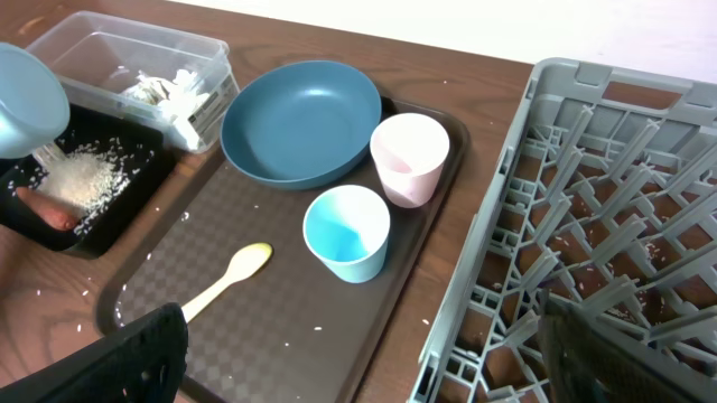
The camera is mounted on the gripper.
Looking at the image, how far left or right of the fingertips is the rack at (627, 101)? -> Measured sideways from the fingers, the position of the rack at (627, 101) is 27.6 centimetres right.
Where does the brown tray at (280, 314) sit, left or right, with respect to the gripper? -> From the hand's current position, the brown tray at (280, 314) is to the left.
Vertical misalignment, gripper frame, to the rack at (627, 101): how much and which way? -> Looking through the wrist camera, the vertical separation between the gripper's forward line and the rack at (627, 101) is 1.0 centimetres up.
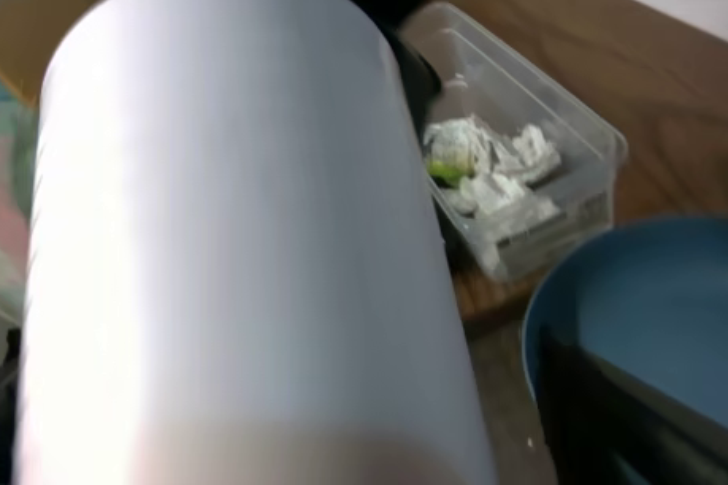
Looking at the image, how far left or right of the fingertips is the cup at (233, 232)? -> Measured sideways from the fingers, the position of the cup at (233, 232) is 0.7 centimetres left.
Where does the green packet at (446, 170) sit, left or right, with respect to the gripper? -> From the hand's current position, the green packet at (446, 170) is to the right.
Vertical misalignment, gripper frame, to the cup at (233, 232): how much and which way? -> Looking through the wrist camera, the vertical separation between the gripper's forward line and the cup at (233, 232) is 3.9 centimetres up.
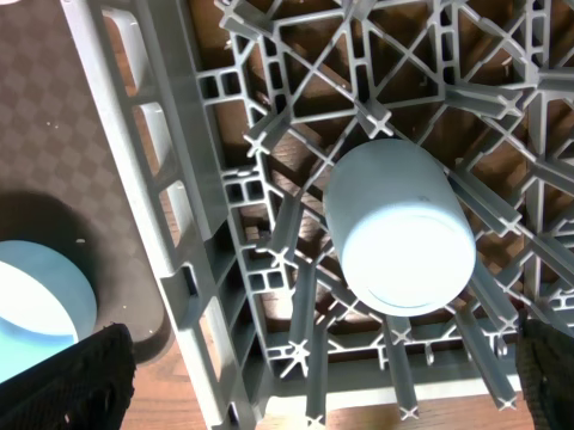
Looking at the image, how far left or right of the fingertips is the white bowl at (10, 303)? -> Measured sideways from the fingers, the position of the white bowl at (10, 303) is 24.3 centimetres left.
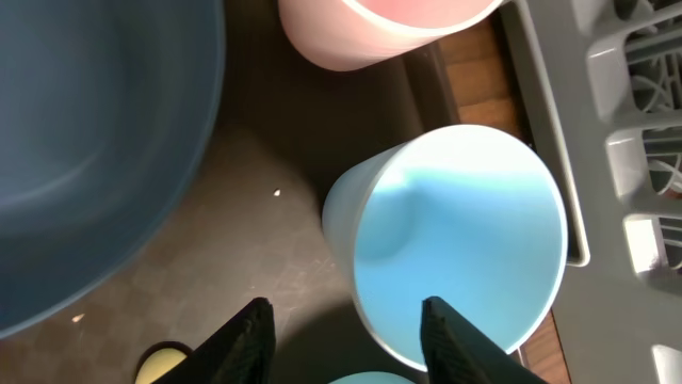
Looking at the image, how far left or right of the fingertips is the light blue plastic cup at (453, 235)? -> Measured sideways from the fingers, the position of the light blue plastic cup at (453, 235) is 4.9 centimetres right.
